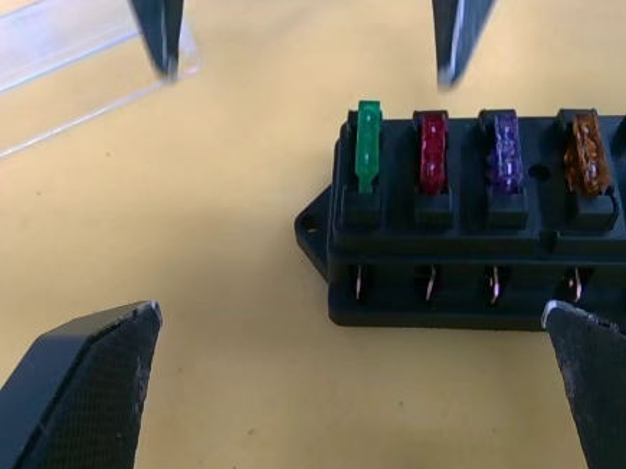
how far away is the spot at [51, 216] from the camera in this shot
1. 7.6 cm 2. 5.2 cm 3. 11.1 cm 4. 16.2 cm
4.
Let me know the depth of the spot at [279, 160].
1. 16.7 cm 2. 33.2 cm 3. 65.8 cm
1.
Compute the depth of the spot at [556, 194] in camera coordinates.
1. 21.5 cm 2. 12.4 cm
2.
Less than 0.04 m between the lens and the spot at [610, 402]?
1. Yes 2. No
2.
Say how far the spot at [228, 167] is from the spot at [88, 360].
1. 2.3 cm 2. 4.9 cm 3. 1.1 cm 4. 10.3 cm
4.
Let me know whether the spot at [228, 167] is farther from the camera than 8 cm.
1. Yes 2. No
1.
